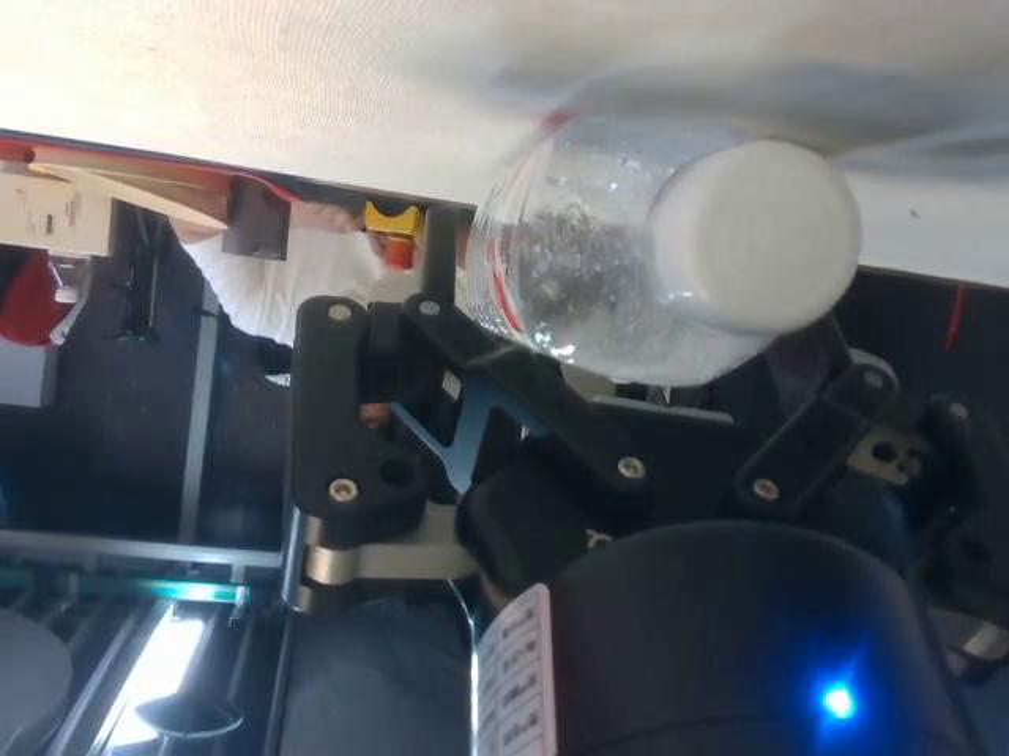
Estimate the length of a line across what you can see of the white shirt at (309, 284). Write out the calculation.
Actual size ≈ 30.4 cm
Endpoints: (217, 294), (381, 277)
Size in pixels = √((381 - 217)² + (294 - 277)²) = 165 px
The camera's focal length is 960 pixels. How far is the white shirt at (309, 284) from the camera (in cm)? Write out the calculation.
Depth = focal length × actual size / size in pixels = 960 × 30.4 / 165 = 176.9 cm
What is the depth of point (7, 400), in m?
4.001
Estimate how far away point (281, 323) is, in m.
1.819
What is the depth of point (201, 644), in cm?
389.2
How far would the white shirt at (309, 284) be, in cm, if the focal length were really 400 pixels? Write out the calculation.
Depth = focal length × actual size / size in pixels = 400 × 30.4 / 165 = 73.7 cm
